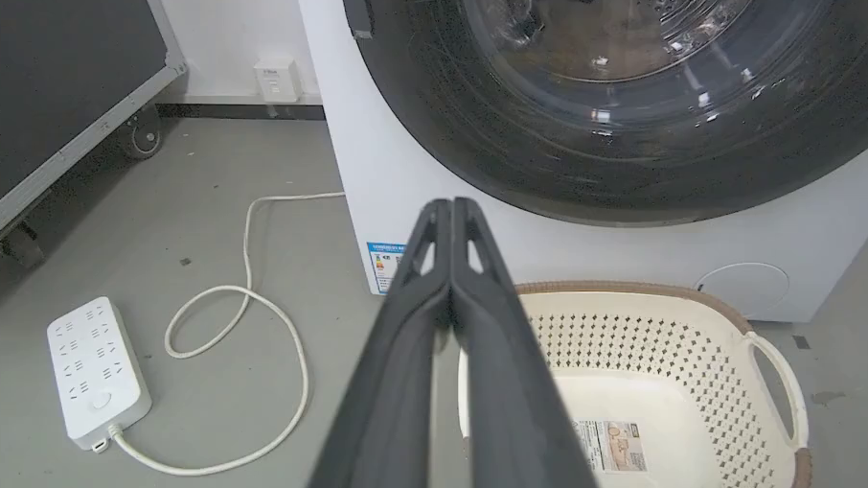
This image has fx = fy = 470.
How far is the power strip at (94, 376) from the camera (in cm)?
60.2
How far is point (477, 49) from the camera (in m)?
0.448
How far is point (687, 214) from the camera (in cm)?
46.7
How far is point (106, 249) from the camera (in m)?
0.874
